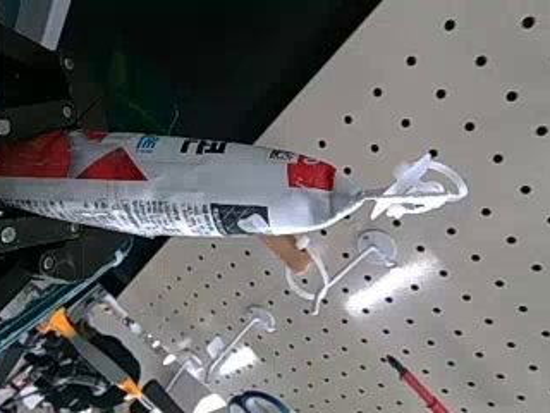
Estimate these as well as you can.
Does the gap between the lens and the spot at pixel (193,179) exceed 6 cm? yes
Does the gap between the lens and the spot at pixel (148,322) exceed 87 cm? no
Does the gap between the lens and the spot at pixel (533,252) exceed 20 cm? yes
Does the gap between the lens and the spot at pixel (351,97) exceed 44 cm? no
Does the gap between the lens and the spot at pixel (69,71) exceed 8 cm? yes
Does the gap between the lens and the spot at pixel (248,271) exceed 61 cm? no
